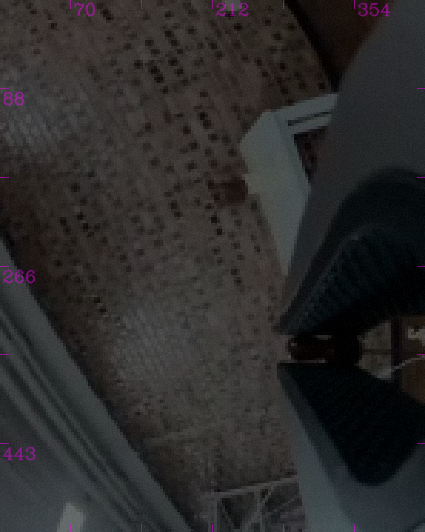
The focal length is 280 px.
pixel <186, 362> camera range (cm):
188
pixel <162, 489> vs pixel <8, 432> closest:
pixel <8, 432>
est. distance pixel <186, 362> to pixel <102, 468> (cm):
120
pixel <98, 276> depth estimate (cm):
172
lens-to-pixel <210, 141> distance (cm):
161
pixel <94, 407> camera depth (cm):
193
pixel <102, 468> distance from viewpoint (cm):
175
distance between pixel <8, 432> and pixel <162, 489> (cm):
169
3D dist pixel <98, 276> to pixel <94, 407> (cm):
113
